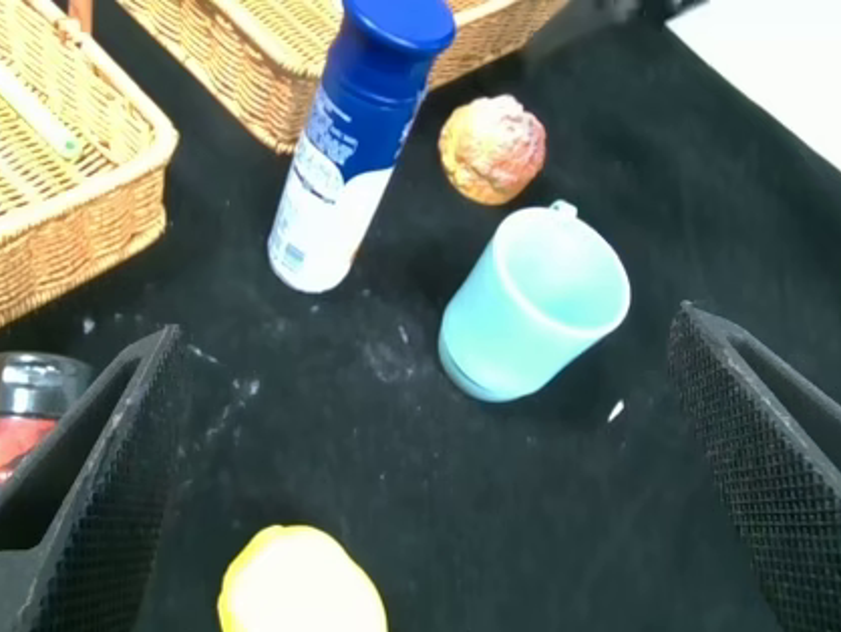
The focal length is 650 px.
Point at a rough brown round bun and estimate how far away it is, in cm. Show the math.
Pixel: (493, 151)
Edge pixels: (453, 111), (529, 187)
Size in the image = √((529 − 453)² + (187 − 111)²) = 107 px
Actual size ≈ 7.7 cm
Depth = focal length × actual size / size in the image = 650 × 7.7 / 107 = 46.8 cm
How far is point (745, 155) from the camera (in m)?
0.631
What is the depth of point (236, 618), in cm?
25.1
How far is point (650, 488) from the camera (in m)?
0.399
